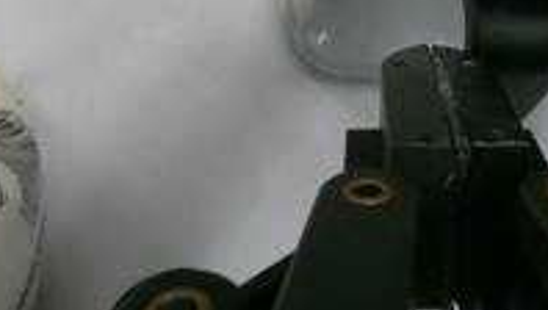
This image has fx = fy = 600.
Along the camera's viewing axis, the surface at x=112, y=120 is 16 centimeters out.
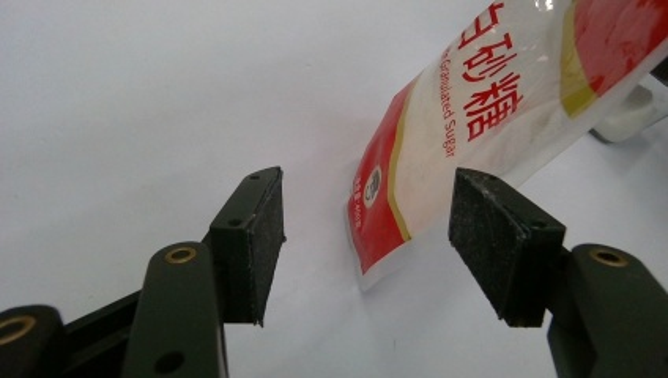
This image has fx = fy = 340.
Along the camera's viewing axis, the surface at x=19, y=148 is 17 centimeters out.
